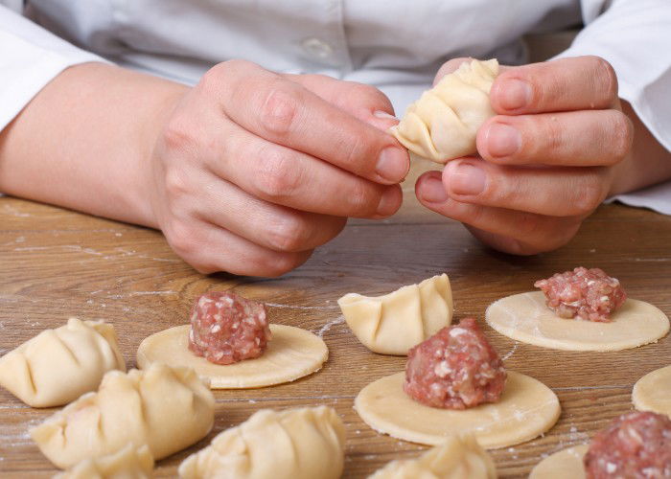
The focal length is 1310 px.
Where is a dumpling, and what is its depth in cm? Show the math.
Pixel: (130, 417)
Edge pixels: (34, 440), (211, 396)
Apparent size = √((211 - 34)² + (440 - 396)²) = 182 px
Physical size ≈ 5.9 cm
Depth = focal length · physical size / apparent size = 1310 · 5.9 / 182 = 42.5 cm
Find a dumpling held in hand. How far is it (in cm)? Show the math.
Pixel: (450, 113)
Edge pixels: (413, 152), (497, 61)
Apparent size = √((497 - 413)² + (152 - 61)²) = 124 px
Physical size ≈ 4.7 cm
Depth = focal length · physical size / apparent size = 1310 · 4.7 / 124 = 49.7 cm
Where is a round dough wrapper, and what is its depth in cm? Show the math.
Pixel: (478, 421)
Edge pixels: (356, 409), (559, 413)
Apparent size = √((559 - 356)² + (413 - 409)²) = 203 px
Physical size ≈ 6.9 cm
Depth = focal length · physical size / apparent size = 1310 · 6.9 / 203 = 44.5 cm
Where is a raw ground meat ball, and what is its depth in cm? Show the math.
Pixel: (454, 369)
Edge pixels: (405, 376), (502, 362)
Apparent size = √((502 - 405)² + (376 - 362)²) = 98 px
Physical size ≈ 3.4 cm
Depth = focal length · physical size / apparent size = 1310 · 3.4 / 98 = 45.4 cm
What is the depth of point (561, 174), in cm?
52.5
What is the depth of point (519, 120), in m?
0.49
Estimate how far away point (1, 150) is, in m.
0.68
